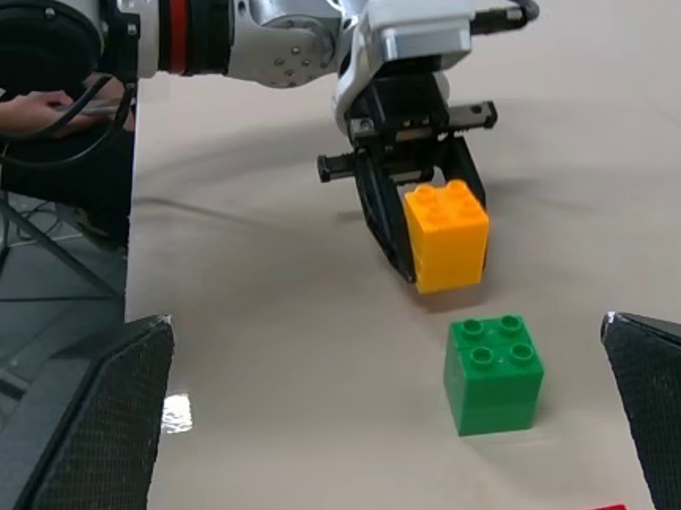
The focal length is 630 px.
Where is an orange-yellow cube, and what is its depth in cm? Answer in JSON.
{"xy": [448, 219], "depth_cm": 27.1}
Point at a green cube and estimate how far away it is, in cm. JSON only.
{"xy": [492, 373], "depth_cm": 23.0}
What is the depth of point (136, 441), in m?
0.082
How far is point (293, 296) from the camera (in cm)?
32.3
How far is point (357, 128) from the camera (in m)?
0.310
